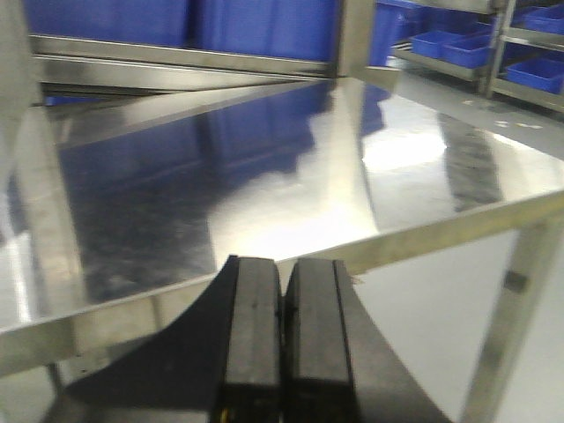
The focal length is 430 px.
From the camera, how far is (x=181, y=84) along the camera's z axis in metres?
0.746

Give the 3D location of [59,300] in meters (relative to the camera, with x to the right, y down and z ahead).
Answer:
(-0.135, 0.069, 0.279)

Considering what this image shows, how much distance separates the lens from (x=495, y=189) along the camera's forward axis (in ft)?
1.501

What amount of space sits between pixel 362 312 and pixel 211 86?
28.33 inches

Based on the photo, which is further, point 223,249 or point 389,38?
point 389,38

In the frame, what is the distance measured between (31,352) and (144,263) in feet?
0.279

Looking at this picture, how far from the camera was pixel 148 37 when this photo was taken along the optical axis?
775mm

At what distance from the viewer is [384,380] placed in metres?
0.070

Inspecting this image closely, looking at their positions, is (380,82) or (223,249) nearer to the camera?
(223,249)

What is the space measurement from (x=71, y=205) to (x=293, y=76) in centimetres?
54.0

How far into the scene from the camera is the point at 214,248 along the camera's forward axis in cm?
33.4

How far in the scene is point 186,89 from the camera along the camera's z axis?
75.4 cm

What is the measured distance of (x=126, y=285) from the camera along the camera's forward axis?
29.2 centimetres

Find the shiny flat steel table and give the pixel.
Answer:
(221, 176)

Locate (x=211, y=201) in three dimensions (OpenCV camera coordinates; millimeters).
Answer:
(-56, 9, 403)

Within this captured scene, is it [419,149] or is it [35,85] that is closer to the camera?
[419,149]

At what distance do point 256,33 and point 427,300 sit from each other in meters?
1.063

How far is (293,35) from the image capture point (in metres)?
0.840
